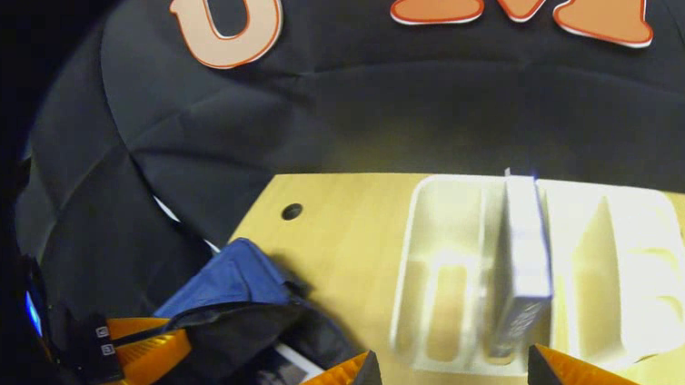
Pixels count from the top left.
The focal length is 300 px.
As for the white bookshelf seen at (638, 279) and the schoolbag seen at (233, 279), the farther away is the schoolbag.
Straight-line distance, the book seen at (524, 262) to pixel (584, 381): 5.0 inches.
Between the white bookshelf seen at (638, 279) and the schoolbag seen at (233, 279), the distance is 20.9 inches.
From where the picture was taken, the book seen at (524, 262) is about 7.0 inches away.
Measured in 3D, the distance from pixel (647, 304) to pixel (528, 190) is 7.7 inches.
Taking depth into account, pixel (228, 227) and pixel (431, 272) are 26.4 inches apart.
